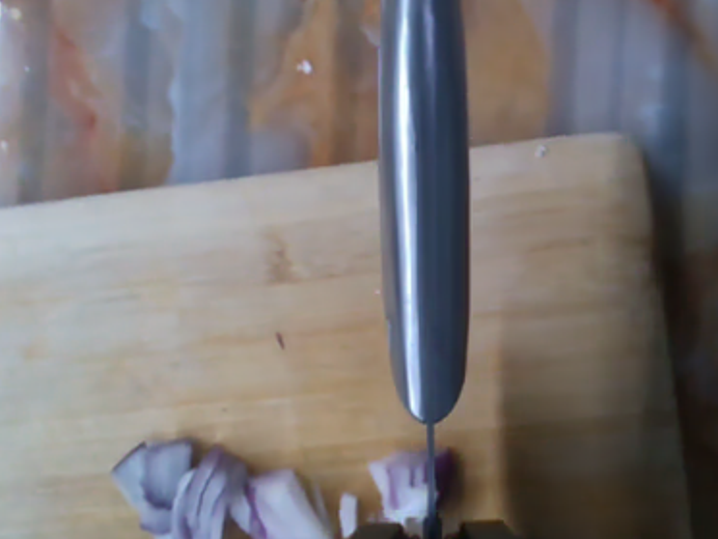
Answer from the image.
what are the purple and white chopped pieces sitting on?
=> a wooden board
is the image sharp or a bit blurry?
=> a bit blurry
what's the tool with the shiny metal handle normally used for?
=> cutting food
Depth-wise, pixel (132, 180) or the knife at (425, 184): which comes first?
=> knife at (425, 184)
